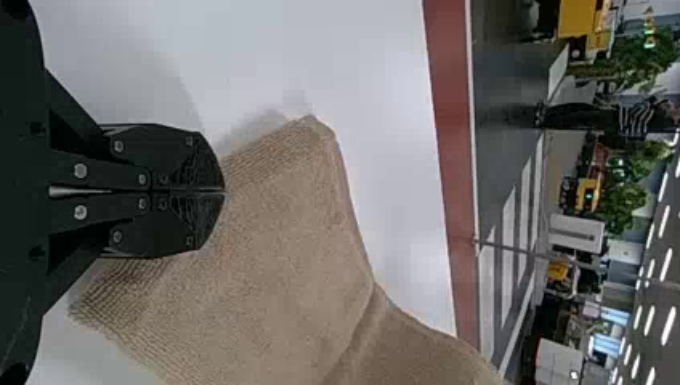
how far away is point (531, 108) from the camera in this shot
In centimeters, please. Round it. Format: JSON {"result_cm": 492}
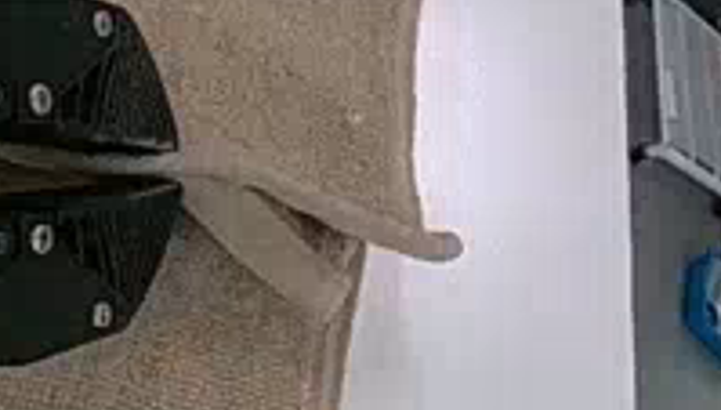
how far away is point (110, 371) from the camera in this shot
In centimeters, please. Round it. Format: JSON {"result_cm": 23}
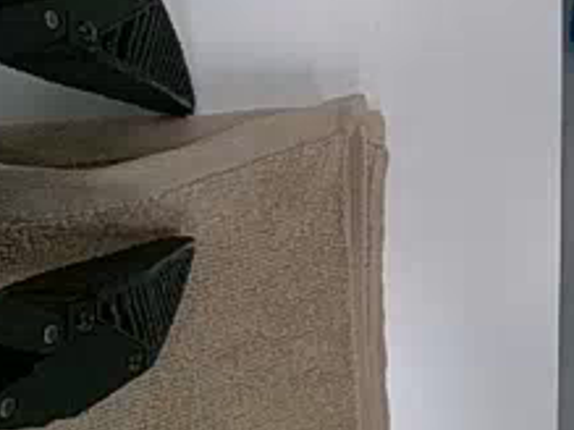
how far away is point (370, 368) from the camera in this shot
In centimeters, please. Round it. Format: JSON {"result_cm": 28}
